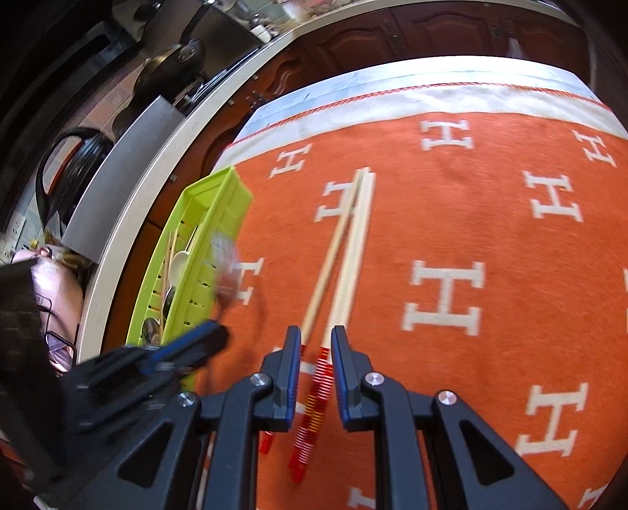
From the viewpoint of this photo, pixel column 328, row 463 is 4.5 inches away.
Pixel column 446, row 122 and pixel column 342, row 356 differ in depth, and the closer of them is pixel column 342, row 356.
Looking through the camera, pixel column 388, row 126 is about 8.1 inches away.
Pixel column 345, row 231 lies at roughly 7.1 inches from the camera.
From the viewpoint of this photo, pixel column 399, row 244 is 6.1 inches away.
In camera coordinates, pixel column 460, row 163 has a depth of 5.9 inches.
